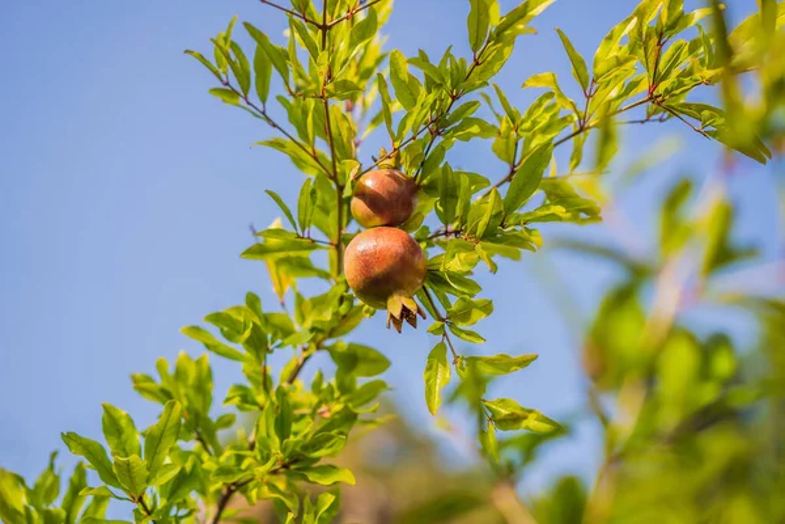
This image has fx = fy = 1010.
<question>How far is the point at <505, 146> from the thin twig at <567, 139> in inches?</question>
<answer>The distance from the point at <505, 146> to the thin twig at <567, 139> is 2.2 inches.</answer>
<question>Find the distance between the narrow leaf at <161, 436> and the green leaf at <279, 249>. Give it in inches.</question>
<answer>The green leaf at <279, 249> lies at a distance from the narrow leaf at <161, 436> of about 7.7 inches.</answer>
<question>Could you estimate how far the thin twig at <567, 139> is from the camera in inches?</question>
<answer>The thin twig at <567, 139> is at a depth of 35.7 inches.</answer>
<question>Tell me the distance from the camera to the narrow leaf at <161, 436>. Give it in inches.</question>
<answer>Judging by eye, the narrow leaf at <161, 436> is 33.6 inches from the camera.</answer>
<question>what depth is the green leaf at <279, 249> at
Give it in inches.</question>
<answer>Measured from the camera, the green leaf at <279, 249> is 36.1 inches away.</answer>
<question>Tell me the distance from the viewpoint to the ripe pomegranate at <386, 273>. Give it in inches.</question>
<answer>The z-distance from the camera to the ripe pomegranate at <386, 273> is 31.2 inches.</answer>
